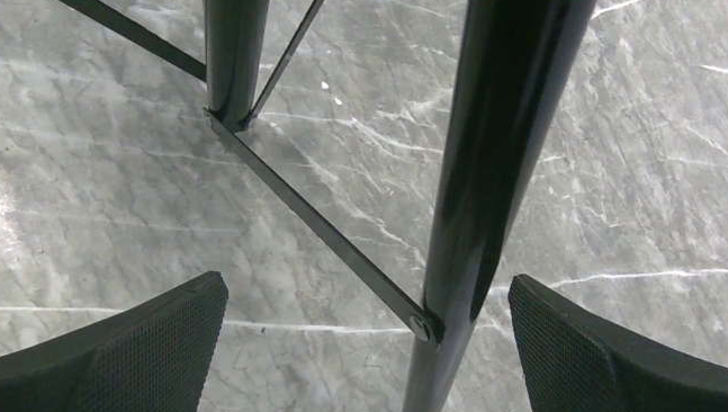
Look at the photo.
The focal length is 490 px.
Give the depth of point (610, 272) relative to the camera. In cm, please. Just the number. 29.0
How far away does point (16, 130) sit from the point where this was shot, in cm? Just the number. 21.7
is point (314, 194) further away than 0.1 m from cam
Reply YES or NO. YES
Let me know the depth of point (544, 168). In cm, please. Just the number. 29.1
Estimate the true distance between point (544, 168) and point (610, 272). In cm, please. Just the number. 7.6
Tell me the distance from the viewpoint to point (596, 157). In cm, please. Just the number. 30.4
